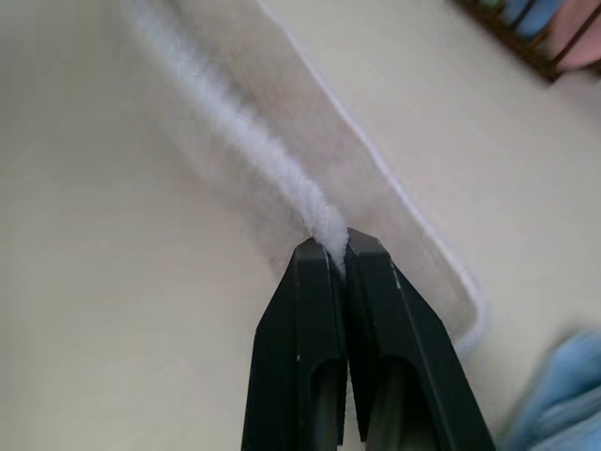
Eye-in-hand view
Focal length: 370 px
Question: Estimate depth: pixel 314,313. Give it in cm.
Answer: 6.4 centimeters

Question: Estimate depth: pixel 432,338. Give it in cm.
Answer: 6.2 centimeters

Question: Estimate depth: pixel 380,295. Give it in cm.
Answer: 6.6 centimeters

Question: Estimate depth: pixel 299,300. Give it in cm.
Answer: 6.6 centimeters

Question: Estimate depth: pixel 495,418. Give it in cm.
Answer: 20.1 centimeters

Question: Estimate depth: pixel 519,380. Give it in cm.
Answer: 21.4 centimeters

